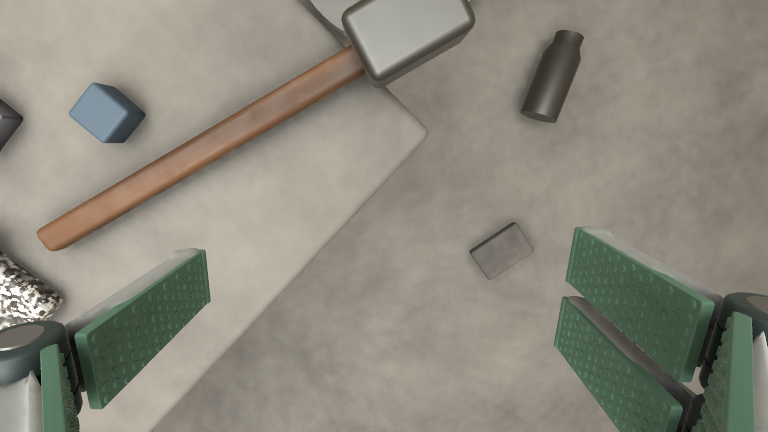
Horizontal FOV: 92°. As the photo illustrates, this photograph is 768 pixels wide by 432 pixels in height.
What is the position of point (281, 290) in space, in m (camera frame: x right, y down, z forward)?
(-0.123, 0.090, 0.449)

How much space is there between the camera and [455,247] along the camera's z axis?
4.112ft

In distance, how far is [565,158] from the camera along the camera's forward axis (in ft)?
3.959

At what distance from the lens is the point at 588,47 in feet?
3.753

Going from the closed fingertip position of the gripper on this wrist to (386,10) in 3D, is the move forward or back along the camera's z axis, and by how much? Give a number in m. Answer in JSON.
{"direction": "forward", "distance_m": 0.156}

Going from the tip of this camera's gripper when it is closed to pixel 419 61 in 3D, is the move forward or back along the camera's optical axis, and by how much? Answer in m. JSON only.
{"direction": "forward", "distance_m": 0.184}

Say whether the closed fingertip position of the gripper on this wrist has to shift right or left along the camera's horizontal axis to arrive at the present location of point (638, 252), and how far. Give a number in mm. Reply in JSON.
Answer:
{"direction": "right", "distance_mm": 90}

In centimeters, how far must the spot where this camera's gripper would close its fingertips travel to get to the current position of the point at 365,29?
25.4

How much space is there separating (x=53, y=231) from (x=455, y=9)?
0.467 metres

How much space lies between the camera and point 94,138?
1.332 ft

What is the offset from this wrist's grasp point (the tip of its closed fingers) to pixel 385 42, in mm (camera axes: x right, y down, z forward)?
(0, -186, 161)

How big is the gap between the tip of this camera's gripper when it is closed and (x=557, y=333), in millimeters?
85

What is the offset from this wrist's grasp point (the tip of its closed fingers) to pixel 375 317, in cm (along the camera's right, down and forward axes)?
(-3.0, 32.2, 112.0)

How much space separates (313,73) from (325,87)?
1.8 centimetres

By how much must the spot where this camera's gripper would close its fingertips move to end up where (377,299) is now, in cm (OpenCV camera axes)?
(-2.3, 25.6, 110.8)

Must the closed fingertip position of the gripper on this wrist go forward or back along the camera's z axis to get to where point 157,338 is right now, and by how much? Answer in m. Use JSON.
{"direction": "back", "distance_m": 0.037}

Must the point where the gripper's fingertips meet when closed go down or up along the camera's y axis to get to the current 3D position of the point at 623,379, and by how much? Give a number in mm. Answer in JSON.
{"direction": "down", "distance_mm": 26}

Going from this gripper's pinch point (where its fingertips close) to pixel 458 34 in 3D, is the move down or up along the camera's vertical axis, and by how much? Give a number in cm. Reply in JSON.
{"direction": "up", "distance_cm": 19.6}

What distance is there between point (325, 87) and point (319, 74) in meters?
0.013

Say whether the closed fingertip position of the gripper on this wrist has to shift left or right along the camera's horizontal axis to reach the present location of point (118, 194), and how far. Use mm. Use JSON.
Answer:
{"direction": "left", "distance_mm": 280}
